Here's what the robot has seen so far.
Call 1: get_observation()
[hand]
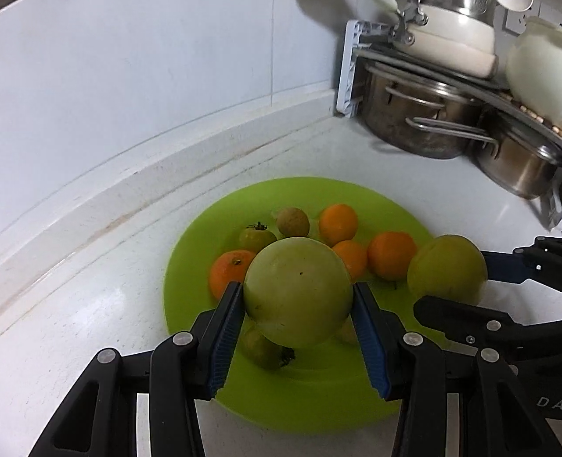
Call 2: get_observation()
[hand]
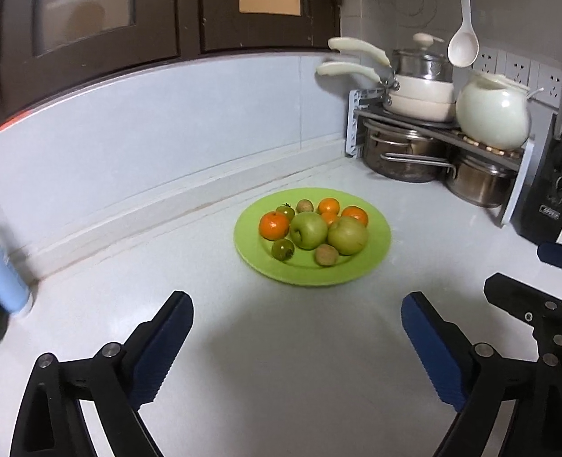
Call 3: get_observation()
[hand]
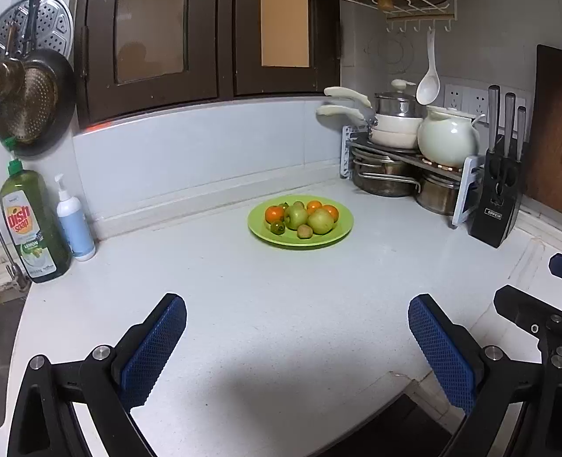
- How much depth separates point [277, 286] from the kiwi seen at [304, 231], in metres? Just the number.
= 0.102
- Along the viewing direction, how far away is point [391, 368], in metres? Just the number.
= 0.267
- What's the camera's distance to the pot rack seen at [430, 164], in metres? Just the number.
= 0.537
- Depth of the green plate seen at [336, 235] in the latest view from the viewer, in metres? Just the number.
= 0.502
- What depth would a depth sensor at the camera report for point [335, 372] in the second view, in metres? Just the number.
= 0.225
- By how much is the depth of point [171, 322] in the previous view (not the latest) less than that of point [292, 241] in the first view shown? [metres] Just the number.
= 0.021
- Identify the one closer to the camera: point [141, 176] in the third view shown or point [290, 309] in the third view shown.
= point [290, 309] in the third view shown
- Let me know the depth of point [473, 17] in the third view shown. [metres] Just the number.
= 0.421
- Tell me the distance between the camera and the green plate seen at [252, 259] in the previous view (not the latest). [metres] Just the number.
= 0.331
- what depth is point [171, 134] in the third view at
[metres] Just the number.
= 0.548
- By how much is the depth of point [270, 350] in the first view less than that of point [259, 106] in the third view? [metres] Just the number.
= 0.478
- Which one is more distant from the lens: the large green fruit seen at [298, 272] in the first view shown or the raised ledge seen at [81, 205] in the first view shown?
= raised ledge
